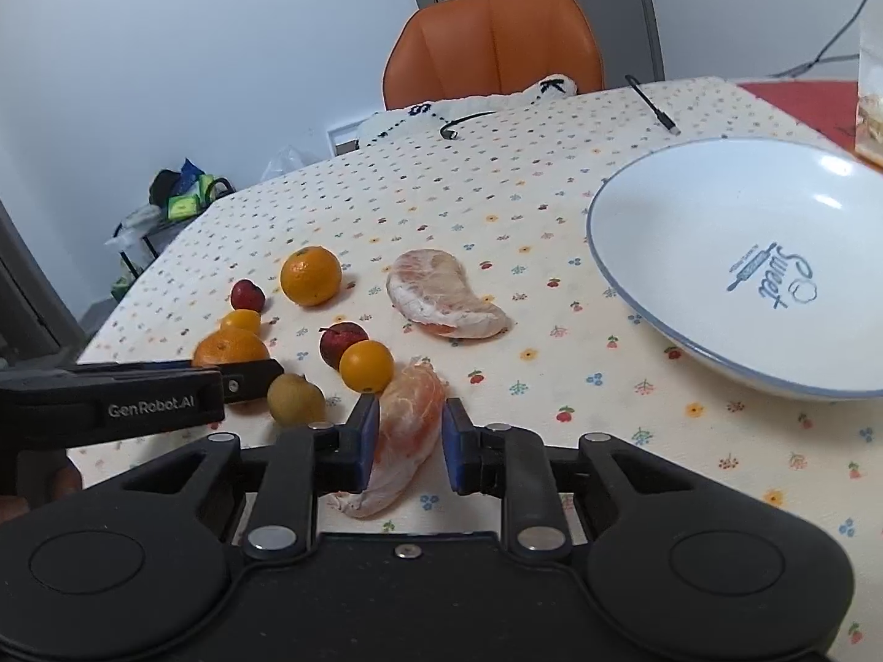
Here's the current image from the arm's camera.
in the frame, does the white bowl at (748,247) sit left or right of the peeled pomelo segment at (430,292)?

Right

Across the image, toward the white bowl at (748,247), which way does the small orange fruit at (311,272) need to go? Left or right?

Right

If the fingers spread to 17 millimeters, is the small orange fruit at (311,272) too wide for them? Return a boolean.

True

